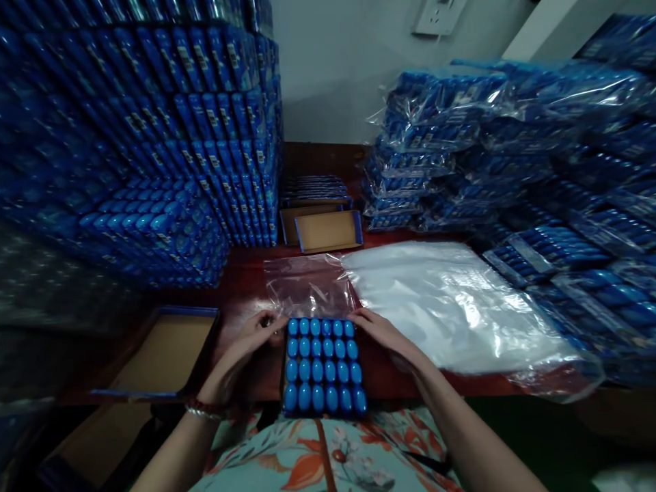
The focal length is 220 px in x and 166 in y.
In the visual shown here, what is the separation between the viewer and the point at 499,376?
419mm

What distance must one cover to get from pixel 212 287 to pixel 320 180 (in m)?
0.501

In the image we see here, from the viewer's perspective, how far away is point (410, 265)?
0.572 metres

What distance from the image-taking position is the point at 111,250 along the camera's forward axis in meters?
0.303

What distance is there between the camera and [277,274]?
524 millimetres

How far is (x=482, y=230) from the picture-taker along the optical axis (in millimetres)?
687

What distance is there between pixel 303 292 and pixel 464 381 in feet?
1.146

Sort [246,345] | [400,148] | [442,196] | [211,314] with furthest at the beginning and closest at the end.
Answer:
[442,196]
[400,148]
[211,314]
[246,345]

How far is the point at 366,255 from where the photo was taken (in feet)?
1.920

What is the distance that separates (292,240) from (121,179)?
0.406m

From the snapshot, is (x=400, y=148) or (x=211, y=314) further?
(x=400, y=148)

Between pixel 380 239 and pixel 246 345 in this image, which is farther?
pixel 380 239

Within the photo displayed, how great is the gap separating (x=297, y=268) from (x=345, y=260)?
12.8cm

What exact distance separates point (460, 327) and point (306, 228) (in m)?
0.442

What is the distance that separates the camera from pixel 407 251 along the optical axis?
60.0 centimetres

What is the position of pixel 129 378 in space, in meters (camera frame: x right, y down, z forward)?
(-0.317, 0.282, 0.306)

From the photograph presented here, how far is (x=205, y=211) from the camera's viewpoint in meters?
0.394

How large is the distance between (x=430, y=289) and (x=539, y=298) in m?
0.230

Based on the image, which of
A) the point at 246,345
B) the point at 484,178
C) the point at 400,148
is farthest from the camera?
the point at 484,178

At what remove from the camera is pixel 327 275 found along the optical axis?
21.07 inches

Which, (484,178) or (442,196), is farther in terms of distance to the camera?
(442,196)

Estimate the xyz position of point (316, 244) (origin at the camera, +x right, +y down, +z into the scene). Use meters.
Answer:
(-0.034, -0.005, 0.604)

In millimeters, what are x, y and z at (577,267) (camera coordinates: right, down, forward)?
(488, 56, 498)
